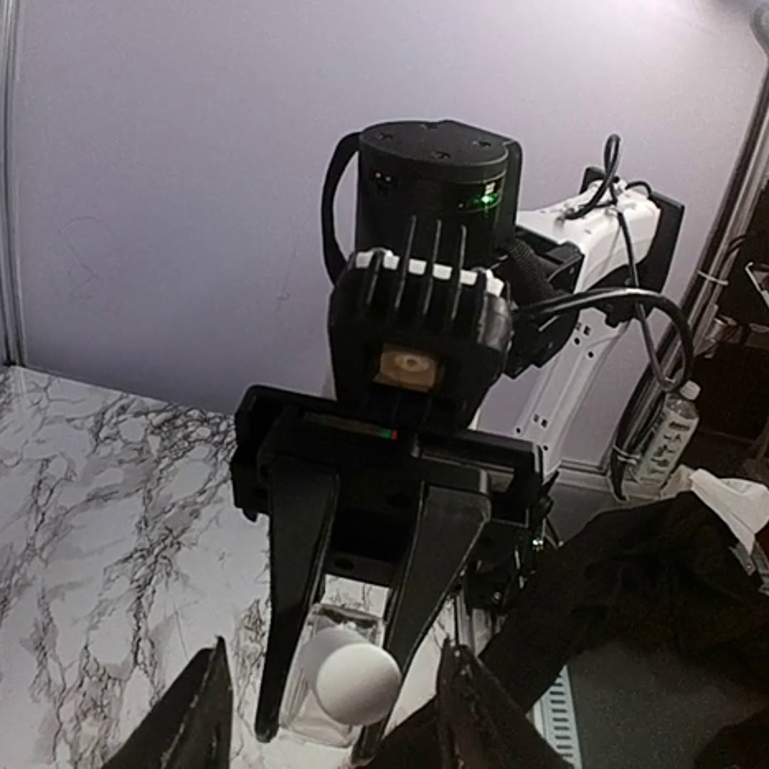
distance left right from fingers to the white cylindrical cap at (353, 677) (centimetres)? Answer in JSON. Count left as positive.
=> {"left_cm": -0.4}
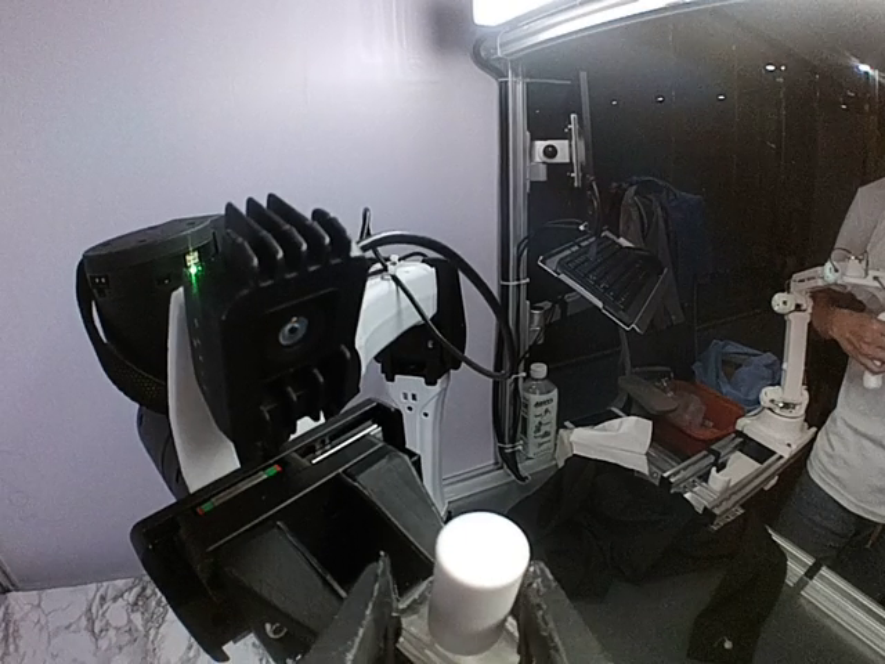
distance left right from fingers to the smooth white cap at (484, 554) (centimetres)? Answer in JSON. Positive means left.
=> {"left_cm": -0.5}
